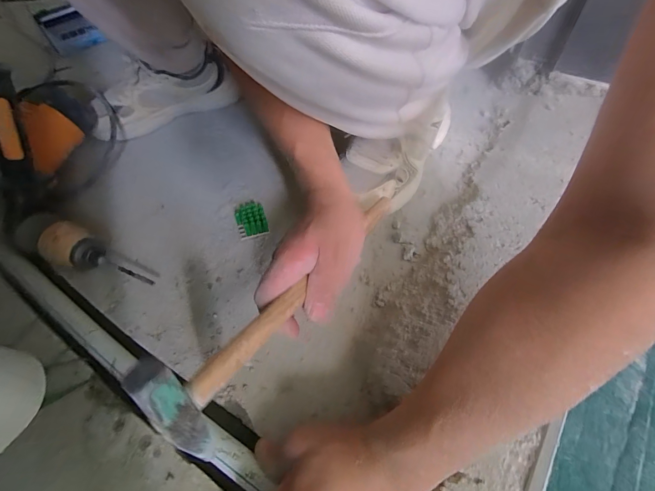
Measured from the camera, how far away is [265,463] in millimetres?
279

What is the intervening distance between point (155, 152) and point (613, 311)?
0.636 metres

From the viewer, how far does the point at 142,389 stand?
177mm

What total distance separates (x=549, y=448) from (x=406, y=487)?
0.115m

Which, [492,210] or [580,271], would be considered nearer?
[580,271]

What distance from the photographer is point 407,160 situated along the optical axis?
436mm

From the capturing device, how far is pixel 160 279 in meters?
0.419

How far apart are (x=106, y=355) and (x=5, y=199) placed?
0.250m

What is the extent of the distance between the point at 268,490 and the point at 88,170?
21.11 inches

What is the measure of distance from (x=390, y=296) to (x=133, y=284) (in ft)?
1.066

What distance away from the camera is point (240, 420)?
1.072 ft

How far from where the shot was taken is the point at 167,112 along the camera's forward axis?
1.971 ft

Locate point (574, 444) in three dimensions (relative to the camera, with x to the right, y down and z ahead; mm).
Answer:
(190, 153, 250)

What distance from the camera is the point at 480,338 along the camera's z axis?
0.215 metres

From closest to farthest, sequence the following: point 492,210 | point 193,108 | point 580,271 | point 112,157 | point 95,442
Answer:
point 580,271 < point 95,442 < point 492,210 < point 112,157 < point 193,108

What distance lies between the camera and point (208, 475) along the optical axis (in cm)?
29.9

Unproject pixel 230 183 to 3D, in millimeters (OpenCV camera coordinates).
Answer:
(-152, -97, 511)

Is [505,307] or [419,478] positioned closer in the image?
[505,307]

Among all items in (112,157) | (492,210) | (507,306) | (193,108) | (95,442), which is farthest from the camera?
(193,108)

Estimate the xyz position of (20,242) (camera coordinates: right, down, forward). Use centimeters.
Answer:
(-39.3, -0.4, 41.6)

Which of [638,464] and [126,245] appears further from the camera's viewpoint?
[126,245]

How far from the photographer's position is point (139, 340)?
37.4cm

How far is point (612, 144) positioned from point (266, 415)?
1.125ft
